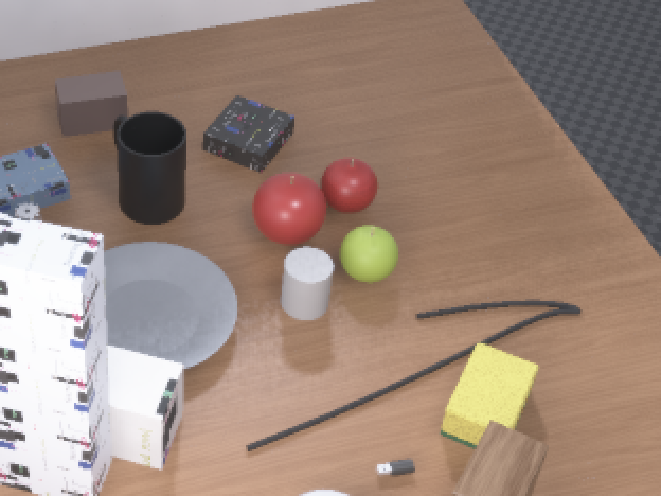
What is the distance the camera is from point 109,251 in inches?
52.97

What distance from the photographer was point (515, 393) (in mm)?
1246

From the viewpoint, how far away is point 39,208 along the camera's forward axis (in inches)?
55.38

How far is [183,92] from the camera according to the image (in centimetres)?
157.4

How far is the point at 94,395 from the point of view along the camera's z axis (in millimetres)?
1059

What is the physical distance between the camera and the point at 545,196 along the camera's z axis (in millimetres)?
1501

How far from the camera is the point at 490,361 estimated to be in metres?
1.270
